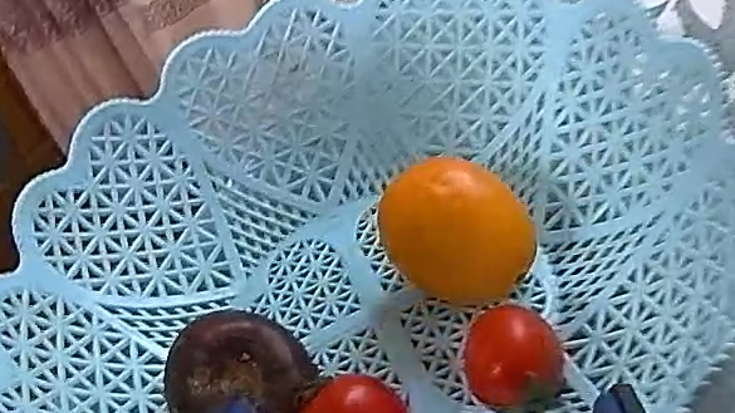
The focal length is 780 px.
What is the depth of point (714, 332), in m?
0.14
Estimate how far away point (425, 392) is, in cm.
20.5
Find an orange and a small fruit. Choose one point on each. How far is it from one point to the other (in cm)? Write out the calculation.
Orange: at (455, 225), depth ≈ 20.2 cm
Small fruit: at (510, 362), depth ≈ 18.3 cm
Offset in the image plane ≈ 3.5 cm
Depth offset = 20.2 − 18.3 = 1.9 cm
Straight-line distance = √(offset in the image plane² + depth offset²) = √(3.5² + 1.9²) = 4.0 cm
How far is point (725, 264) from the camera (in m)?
0.16
